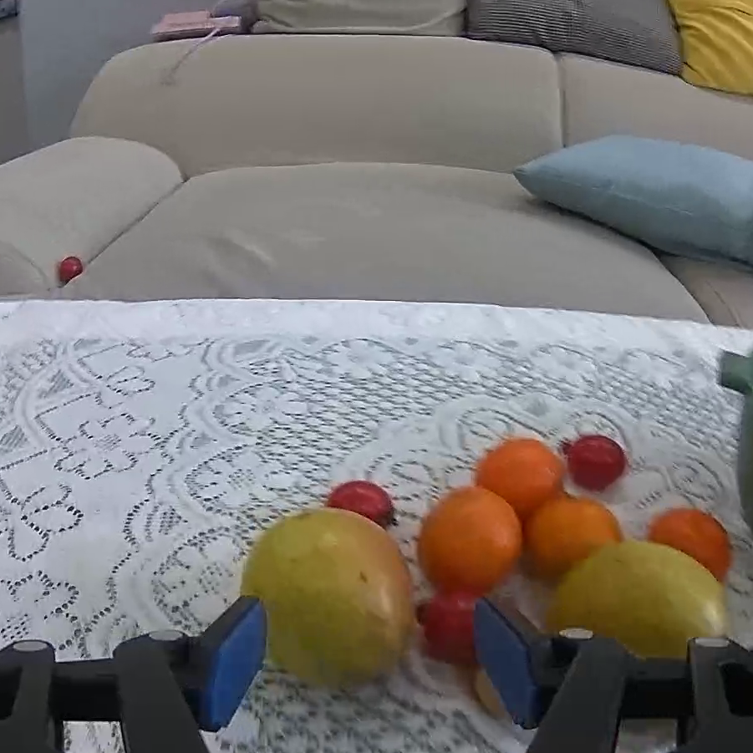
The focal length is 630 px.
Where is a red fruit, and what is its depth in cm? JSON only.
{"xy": [595, 457], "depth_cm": 32.0}
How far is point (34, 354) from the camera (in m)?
0.44
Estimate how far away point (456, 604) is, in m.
0.23
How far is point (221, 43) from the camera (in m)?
1.03
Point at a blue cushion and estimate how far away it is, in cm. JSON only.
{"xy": [679, 197], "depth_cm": 66.4}
